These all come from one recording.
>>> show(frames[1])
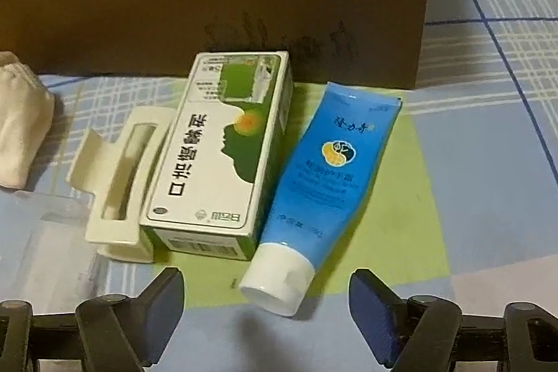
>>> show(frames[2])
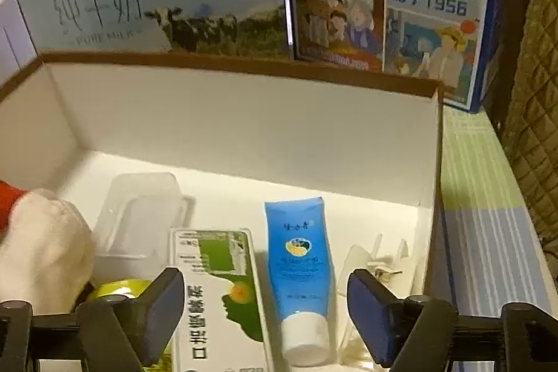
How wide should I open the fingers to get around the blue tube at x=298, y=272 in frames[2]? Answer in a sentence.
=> I'd say 41 millimetres.
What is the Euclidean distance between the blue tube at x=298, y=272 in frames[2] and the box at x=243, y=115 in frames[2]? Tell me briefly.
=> Estimated: 122 millimetres.
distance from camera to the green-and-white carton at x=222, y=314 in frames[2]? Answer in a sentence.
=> Its depth is about 250 millimetres.
